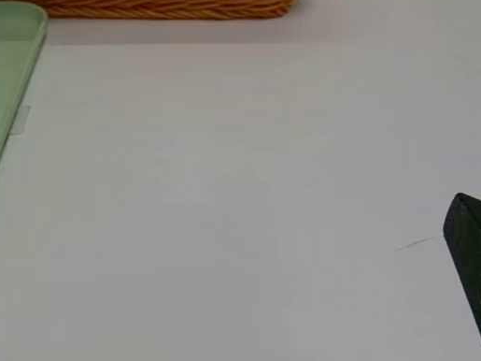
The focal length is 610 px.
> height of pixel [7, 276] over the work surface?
~0.0 cm
